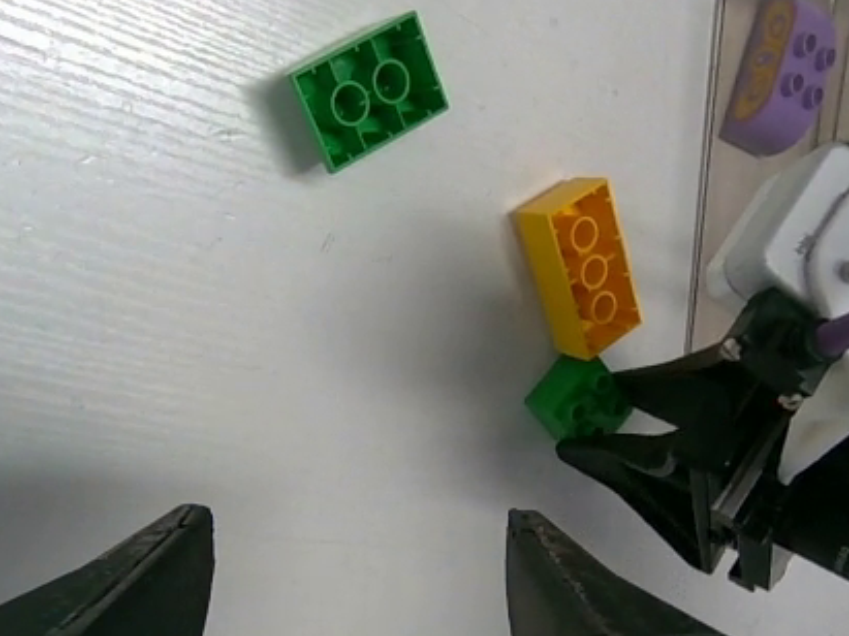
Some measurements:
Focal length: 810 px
### Seen from the camera, is the motion right or left when the hand shifts sideways from where the green brick near (370, 91) is to where the orange-yellow brick near (569, 226) is?
right

### Suppose the orange-yellow brick near (569, 226) and the purple brick near (788, 60) swapped spots. In the image, which side of the orange-yellow brick near (569, 226) would the purple brick near (788, 60) then be on: left or right?
left

### Asked to hand over the right-hand one of the two as seen in the picture, which would you give, the purple brick near (788, 60) or the green brick near (370, 91)?
the purple brick

